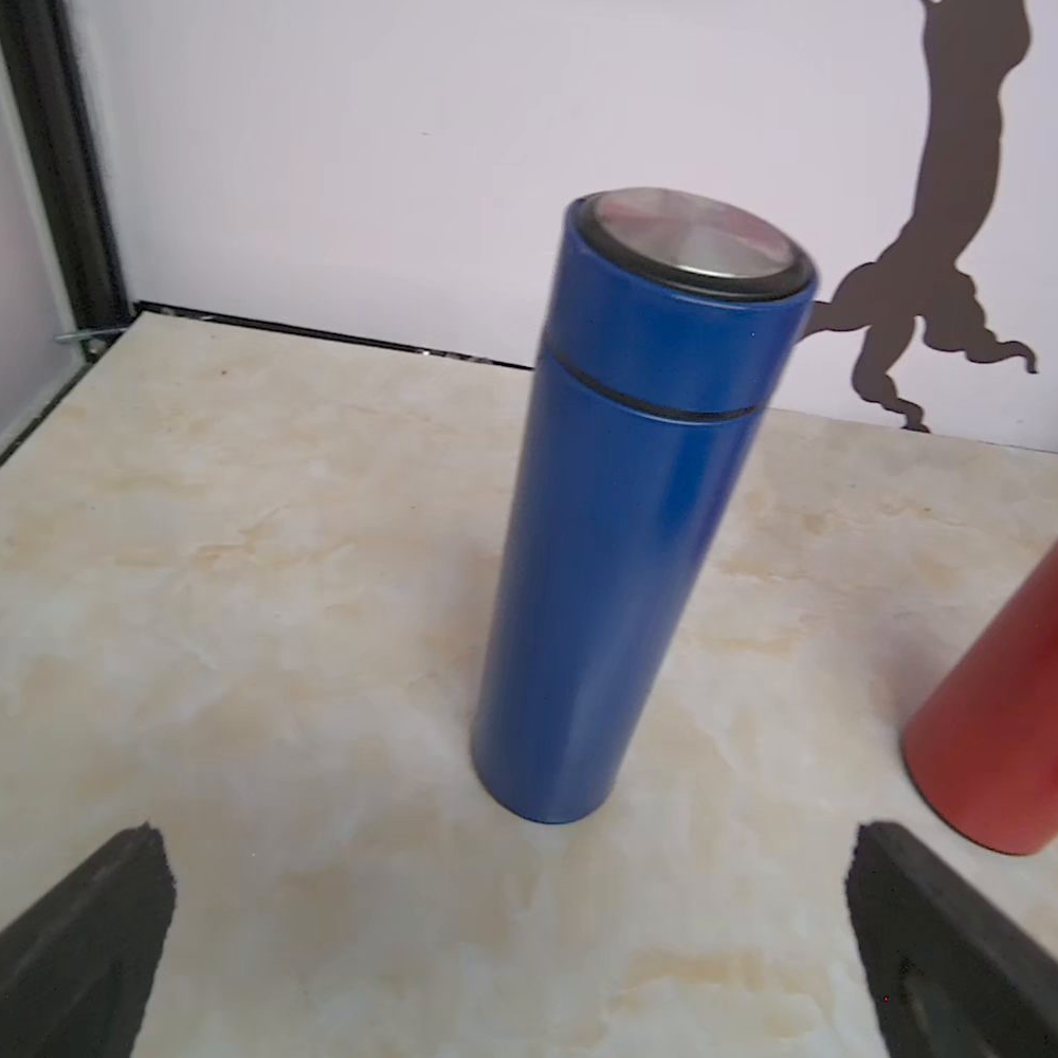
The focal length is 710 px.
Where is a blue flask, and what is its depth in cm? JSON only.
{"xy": [679, 301], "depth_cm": 15.2}
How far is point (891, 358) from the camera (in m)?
0.543
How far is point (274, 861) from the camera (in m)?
0.263
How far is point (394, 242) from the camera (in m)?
0.516
